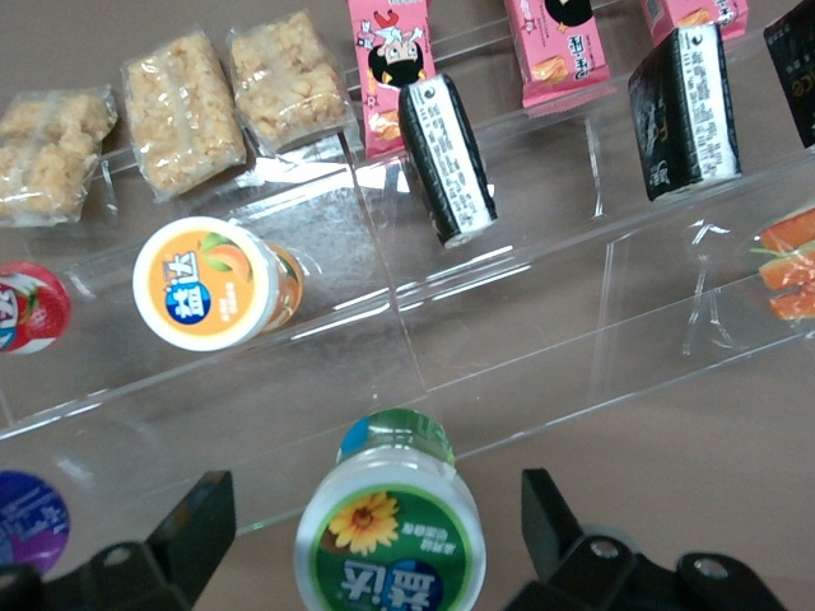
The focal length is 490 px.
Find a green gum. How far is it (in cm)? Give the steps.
Location: (390, 541)
Endpoints: (304, 509), (476, 509)
Span in the image = 476 - 304 = 172 px
True span ~ 4.9 cm
Depth = focal length * true span / span in the image = 490 * 4.9 / 172 = 14.0 cm
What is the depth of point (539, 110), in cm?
31.2
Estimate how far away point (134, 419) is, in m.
0.217
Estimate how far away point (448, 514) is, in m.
0.136
